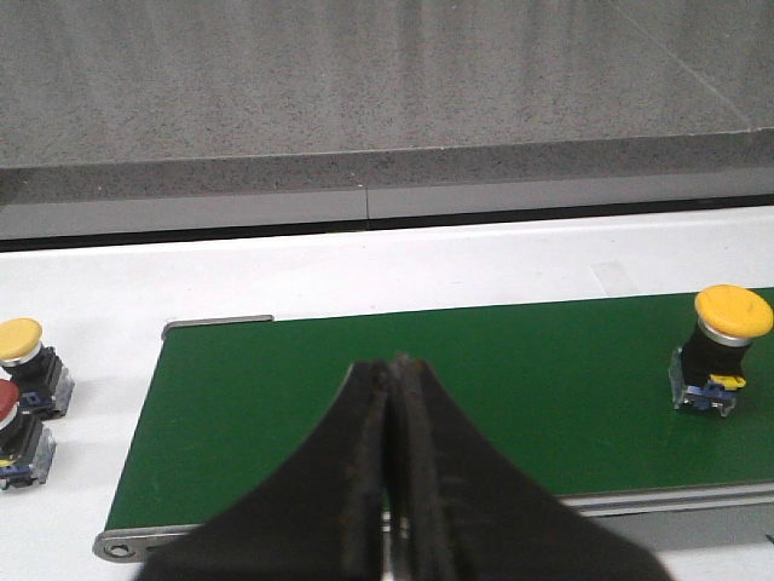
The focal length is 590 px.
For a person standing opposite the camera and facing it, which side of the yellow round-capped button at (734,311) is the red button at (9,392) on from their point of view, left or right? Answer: Right
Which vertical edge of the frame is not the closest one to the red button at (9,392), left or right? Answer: Right
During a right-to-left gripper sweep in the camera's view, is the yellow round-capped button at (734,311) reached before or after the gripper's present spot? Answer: Before
